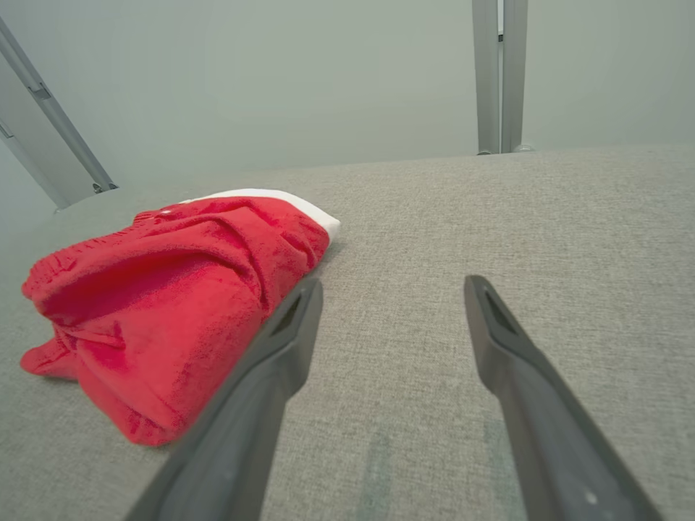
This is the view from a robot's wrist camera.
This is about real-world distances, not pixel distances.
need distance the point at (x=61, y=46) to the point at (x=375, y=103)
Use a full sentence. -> Measured point to point, the point at (x=61, y=46) and the point at (x=375, y=103) are 69.8 cm apart.
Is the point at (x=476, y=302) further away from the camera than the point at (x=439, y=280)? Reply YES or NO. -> NO
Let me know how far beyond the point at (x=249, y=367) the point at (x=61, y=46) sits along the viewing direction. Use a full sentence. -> How much farther the point at (x=61, y=46) is than the point at (x=249, y=367) from the camera: 70.3 cm.
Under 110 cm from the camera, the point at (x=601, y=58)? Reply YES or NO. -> YES
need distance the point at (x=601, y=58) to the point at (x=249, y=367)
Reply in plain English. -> Straight-line distance, the point at (x=601, y=58) to the point at (x=249, y=367): 63.7 cm.
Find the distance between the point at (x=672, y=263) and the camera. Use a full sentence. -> The point at (x=672, y=263) appears at a camera distance of 17.5 cm.
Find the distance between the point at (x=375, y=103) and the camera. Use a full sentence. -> The point at (x=375, y=103) sits 63.2 cm from the camera.
